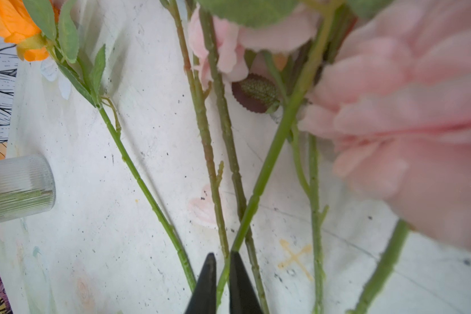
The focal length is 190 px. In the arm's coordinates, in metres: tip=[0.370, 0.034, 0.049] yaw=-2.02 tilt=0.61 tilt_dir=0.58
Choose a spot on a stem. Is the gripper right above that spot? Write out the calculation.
Stem: pixel (375, 283)
Spot straight below the gripper: (250, 227)
Gap right in the image ≈ 0.067 m
Gap up in the image ≈ -0.011 m
Image right, in the arm's axes = (cos(yaw), sin(yaw)) = (cos(-2.02), sin(-2.02)) = (-0.434, -0.901)
Image up, in the arm's axes = (-sin(yaw), cos(yaw)) = (0.901, -0.434)
Move = gap right × image right + gap up × image up = 0.067 × (-0.434, -0.901) + (-0.011) × (0.901, -0.434) = (-0.039, -0.056) m
New position = tip + move = (0.370, 0.034) + (-0.039, -0.056) = (0.331, -0.022) m
Distance to move = √((-0.039)² + (-0.056)²) = 0.068 m
Lined up (within 0.02 m)? 0.068 ≥ 0.02, so no
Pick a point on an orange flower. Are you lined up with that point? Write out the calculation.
Orange flower: pixel (0, 12)
Spot straight below the gripper: (250, 227)
Gap right in the image ≈ -0.245 m
Gap up in the image ≈ 0.158 m
Image right, in the arm's axes = (cos(yaw), sin(yaw)) = (cos(-2.02), sin(-2.02)) = (-0.434, -0.901)
Image up, in the arm's axes = (-sin(yaw), cos(yaw)) = (0.901, -0.434)
Move = gap right × image right + gap up × image up = -0.245 × (-0.434, -0.901) + 0.158 × (0.901, -0.434) = (0.249, 0.152) m
New position = tip + move = (0.370, 0.034) + (0.249, 0.152) = (0.619, 0.186) m
Distance to move = √(0.249² + 0.152²) = 0.292 m
Lined up (within 0.02 m)? 0.292 ≥ 0.02, so no
